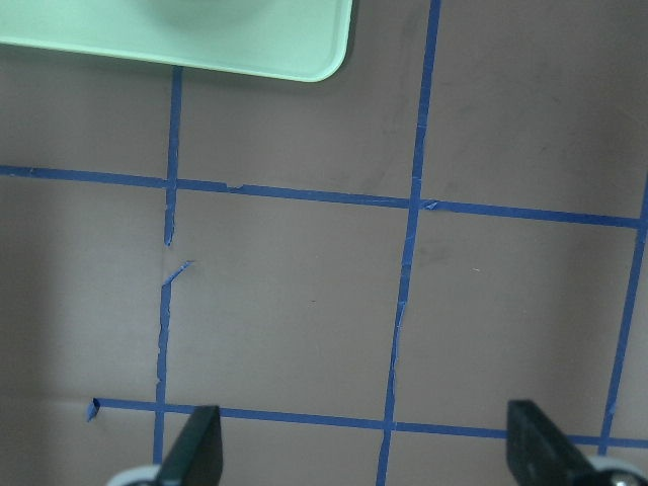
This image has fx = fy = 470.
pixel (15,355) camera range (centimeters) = 49
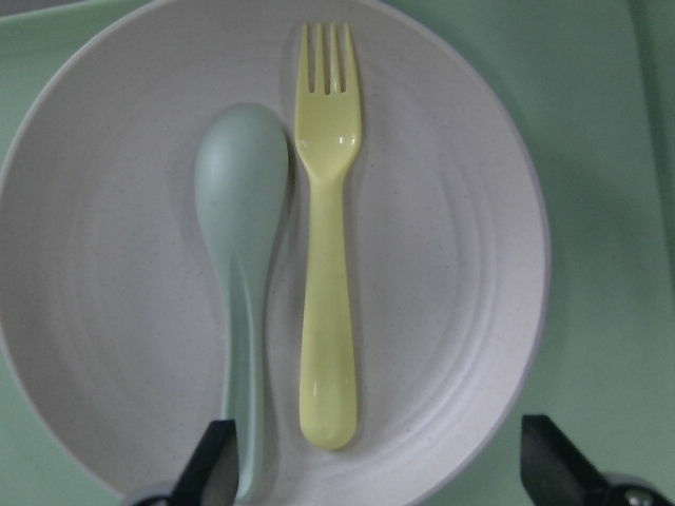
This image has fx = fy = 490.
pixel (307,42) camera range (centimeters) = 18
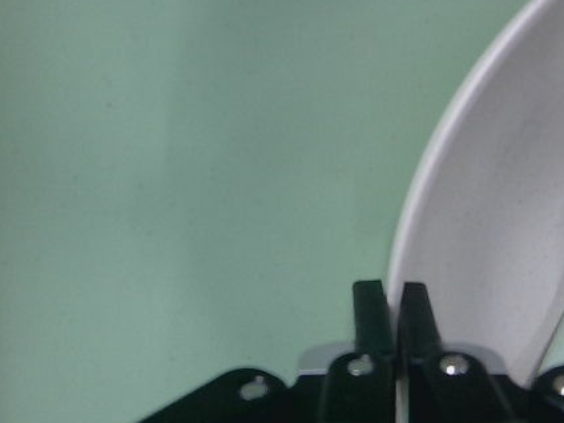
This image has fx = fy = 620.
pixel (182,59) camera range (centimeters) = 15
